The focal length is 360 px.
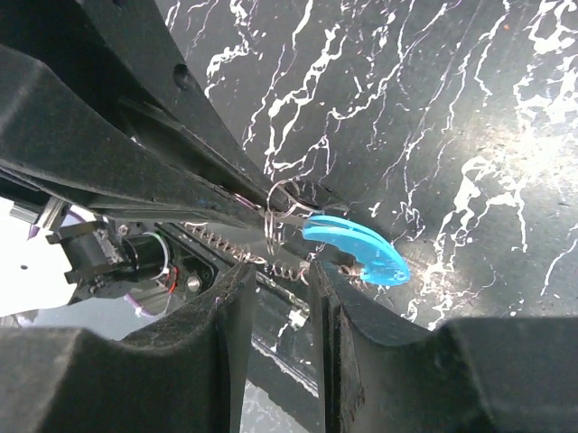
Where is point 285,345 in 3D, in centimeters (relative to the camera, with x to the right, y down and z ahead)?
(-0.4, 14.9, 42.1)

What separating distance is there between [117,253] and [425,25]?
39.4cm

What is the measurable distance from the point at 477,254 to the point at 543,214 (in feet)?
0.20

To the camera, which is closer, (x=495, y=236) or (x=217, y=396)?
(x=217, y=396)

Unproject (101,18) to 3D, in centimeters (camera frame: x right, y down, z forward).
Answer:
(-4.5, -4.8, 8.4)

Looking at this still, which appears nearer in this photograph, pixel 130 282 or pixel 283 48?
pixel 283 48

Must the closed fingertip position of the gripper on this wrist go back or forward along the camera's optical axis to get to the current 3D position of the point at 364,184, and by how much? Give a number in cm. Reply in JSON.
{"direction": "forward", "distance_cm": 21.2}

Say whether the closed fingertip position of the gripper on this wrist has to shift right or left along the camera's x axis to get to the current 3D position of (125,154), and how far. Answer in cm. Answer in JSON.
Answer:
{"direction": "left", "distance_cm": 3.9}

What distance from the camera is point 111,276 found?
0.39 metres

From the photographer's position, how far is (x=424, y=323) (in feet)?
1.13

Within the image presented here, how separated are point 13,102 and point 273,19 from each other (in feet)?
1.26

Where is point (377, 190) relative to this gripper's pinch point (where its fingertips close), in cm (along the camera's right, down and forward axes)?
(9.6, -4.6, 20.7)

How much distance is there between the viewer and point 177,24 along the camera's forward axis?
0.46 m

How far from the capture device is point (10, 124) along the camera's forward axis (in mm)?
69

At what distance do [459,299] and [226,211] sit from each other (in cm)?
27.2

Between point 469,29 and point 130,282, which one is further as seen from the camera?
point 130,282

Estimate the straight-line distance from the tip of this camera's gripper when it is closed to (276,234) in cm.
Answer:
2.2

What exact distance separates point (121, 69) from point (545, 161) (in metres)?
0.32

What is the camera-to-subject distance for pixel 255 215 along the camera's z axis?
15.4cm

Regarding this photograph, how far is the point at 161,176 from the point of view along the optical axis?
114 millimetres

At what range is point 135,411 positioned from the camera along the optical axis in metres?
0.05

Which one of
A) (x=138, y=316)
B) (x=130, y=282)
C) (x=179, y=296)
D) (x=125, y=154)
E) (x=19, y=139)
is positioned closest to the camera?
(x=19, y=139)

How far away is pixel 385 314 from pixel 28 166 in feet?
0.29

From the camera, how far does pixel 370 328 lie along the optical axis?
0.07 m

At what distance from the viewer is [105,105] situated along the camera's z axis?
106 mm

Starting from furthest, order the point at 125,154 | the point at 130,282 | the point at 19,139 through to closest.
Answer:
1. the point at 130,282
2. the point at 125,154
3. the point at 19,139

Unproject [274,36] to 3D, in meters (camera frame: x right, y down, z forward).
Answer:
(-0.017, -0.205, 0.395)
